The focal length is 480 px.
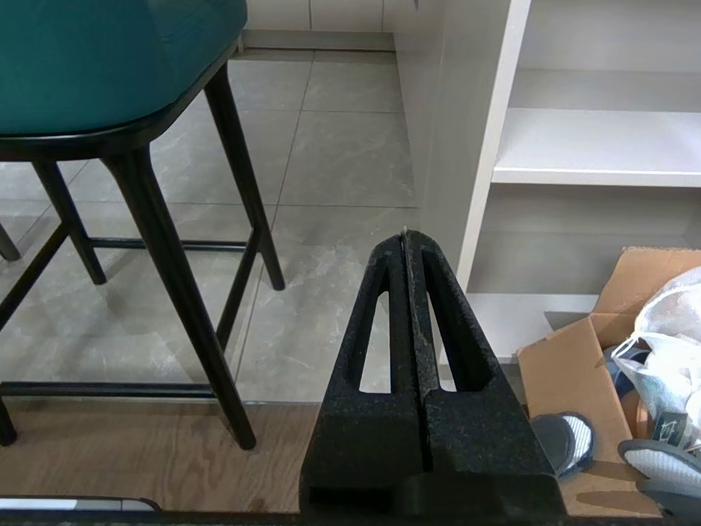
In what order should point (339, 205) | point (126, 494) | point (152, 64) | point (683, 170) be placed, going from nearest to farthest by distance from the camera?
point (152, 64), point (683, 170), point (126, 494), point (339, 205)

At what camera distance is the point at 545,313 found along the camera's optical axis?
86.0cm

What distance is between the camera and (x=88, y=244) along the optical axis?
103.1 centimetres

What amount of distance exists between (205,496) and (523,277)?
69.9cm

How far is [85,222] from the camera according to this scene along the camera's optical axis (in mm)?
1280

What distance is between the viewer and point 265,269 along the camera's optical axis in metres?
1.13

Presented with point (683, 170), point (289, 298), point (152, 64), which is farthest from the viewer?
point (289, 298)

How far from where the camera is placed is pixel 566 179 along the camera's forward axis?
566 millimetres

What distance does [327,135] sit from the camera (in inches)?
64.28

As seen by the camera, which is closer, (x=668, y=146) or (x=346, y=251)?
(x=668, y=146)

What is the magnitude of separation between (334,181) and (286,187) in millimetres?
141

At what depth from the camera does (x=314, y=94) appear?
1893mm

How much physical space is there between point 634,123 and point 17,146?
73.8cm

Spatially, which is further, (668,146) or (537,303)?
(537,303)

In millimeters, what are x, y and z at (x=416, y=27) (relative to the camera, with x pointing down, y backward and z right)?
(-602, -1220, 171)

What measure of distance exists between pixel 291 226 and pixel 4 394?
702 millimetres

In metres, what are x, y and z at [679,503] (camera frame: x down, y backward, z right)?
(0.235, -0.452, 0.322)

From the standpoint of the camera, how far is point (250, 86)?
194.7 cm

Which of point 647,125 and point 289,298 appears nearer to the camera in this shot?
point 647,125

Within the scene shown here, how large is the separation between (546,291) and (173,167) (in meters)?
1.14

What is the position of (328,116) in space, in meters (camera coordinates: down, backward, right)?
(-0.533, -1.750, -0.079)

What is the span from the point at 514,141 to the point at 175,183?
1.09m

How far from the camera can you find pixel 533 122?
650 millimetres
